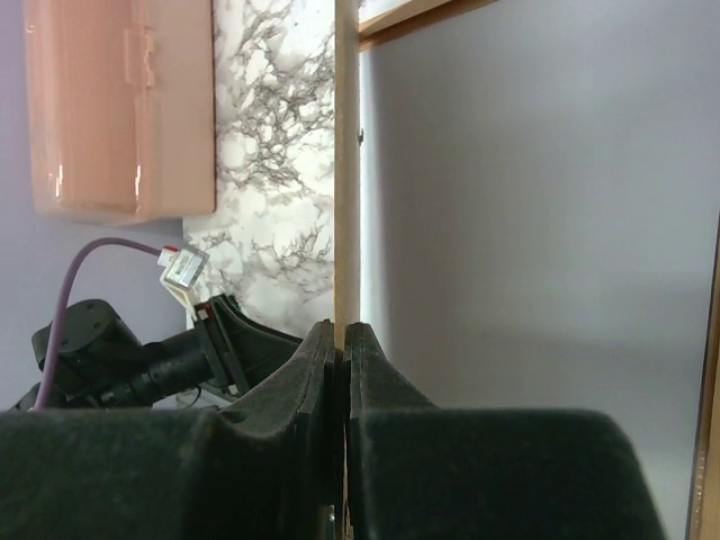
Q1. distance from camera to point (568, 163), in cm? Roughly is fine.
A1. ~30 centimetres

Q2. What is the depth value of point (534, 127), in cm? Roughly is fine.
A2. ~32 centimetres

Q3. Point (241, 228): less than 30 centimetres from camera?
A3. no

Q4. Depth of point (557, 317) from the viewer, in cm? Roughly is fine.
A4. ~31 centimetres

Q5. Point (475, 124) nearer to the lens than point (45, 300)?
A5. yes

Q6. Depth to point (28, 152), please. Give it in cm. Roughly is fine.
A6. ~68 centimetres

